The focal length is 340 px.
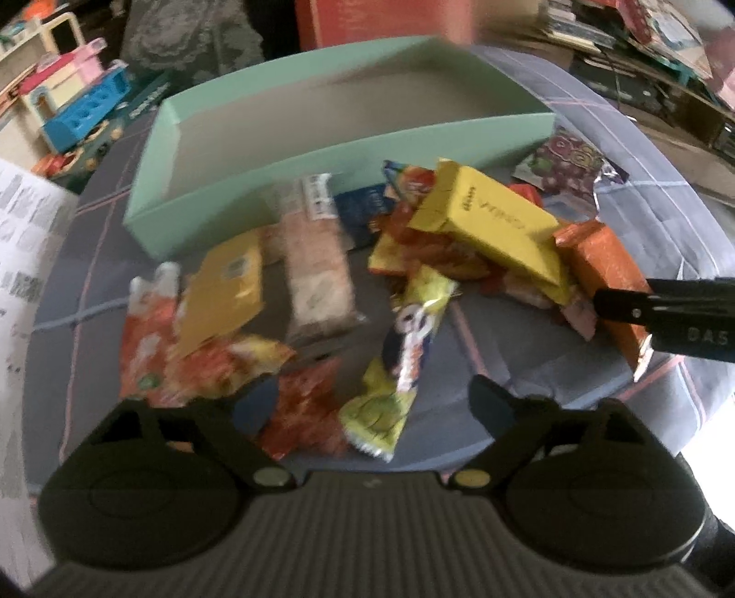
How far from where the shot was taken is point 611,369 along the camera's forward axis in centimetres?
18.6

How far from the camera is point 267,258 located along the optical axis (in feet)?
0.79

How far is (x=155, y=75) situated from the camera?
0.70 meters

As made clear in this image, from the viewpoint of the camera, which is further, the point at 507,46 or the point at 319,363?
the point at 507,46

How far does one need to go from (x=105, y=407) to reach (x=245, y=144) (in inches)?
11.42

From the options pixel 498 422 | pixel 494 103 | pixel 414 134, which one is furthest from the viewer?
pixel 494 103

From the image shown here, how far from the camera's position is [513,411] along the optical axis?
96 mm

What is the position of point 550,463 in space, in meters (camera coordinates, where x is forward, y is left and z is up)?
(0.058, -0.038, -0.035)

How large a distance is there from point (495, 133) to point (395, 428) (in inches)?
9.58

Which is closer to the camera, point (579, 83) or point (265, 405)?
point (265, 405)

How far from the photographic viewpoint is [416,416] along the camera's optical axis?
185 millimetres

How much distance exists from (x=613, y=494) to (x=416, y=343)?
14.6 cm

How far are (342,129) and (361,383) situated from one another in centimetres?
26.1

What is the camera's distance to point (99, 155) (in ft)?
1.71

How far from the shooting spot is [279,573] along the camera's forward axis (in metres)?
0.04

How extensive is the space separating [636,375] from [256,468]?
0.22 m

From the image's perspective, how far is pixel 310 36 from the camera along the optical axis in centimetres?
51.2

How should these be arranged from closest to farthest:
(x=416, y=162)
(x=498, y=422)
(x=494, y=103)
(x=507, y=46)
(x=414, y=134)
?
(x=498, y=422) < (x=414, y=134) < (x=416, y=162) < (x=494, y=103) < (x=507, y=46)

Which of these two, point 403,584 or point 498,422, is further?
point 498,422

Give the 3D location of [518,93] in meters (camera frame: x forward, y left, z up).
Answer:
(0.285, -0.153, 0.209)

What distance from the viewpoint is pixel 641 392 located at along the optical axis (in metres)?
0.17

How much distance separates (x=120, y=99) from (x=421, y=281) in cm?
96.6

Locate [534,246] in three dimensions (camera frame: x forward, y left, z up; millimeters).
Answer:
(197, -104, 31)
